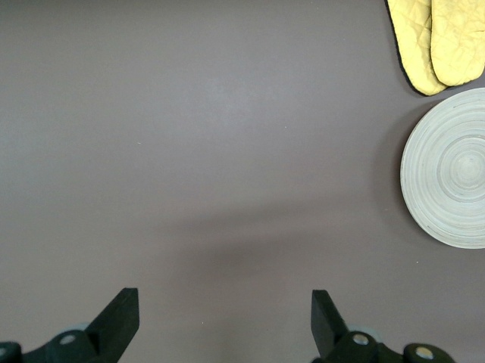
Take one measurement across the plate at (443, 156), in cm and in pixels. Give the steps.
Actual size ≈ 26.8 cm
Edge pixels: (442, 101), (442, 241)
Apparent size = 241 - 101 = 140 px
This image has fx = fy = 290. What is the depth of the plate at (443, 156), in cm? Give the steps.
Depth = focal length · actual size / apparent size = 290 · 26.8 / 140 = 55.5 cm
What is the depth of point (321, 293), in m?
0.143
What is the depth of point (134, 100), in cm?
54.6
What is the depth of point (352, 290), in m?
0.601
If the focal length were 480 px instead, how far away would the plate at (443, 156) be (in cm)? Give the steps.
Depth = focal length · actual size / apparent size = 480 · 26.8 / 140 = 91.9 cm
